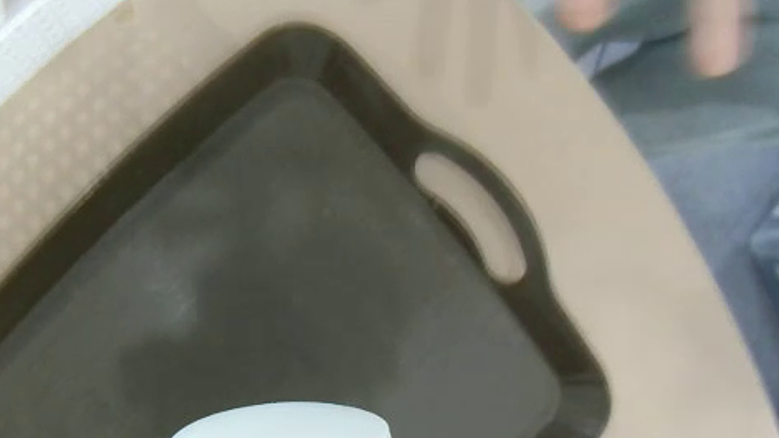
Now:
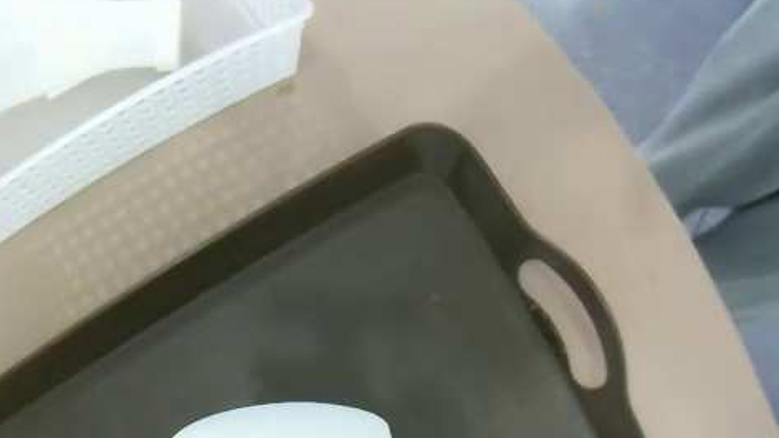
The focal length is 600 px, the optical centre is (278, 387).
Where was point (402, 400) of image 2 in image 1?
[312, 329]
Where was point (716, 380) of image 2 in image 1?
[647, 248]
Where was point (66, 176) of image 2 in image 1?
out of view
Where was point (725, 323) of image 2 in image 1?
[649, 185]
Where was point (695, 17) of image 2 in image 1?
out of view
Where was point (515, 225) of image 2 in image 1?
[403, 120]
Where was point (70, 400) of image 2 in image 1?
out of view
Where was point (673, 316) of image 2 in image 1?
[592, 187]
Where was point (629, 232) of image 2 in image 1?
[532, 103]
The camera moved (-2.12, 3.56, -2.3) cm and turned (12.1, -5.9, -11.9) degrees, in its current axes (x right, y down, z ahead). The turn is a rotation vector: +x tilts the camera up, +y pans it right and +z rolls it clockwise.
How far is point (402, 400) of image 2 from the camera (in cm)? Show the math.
Same point in image 1: (312, 329)
Lens distortion: small
Without the rotation = (312, 329) rotated by (-12.1, 5.9, 11.9) degrees = (373, 470)
Parallax in y = 470 - 400 = 70 px
Pixels from centre = 470 - 387 = 83 px
Depth = (focal length * move down - pixels from centre * move ahead) / parallax = (600 * 3.56 - 83 * (-2.3)) / 70 = (2136 - (-190.9)) / 70 = 2326.9 / 70 = 33.2 cm
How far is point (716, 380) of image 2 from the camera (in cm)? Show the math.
Same point in image 1: (647, 248)
Lens distortion: too large to triangulate
Estimated depth ~ 32.5 cm
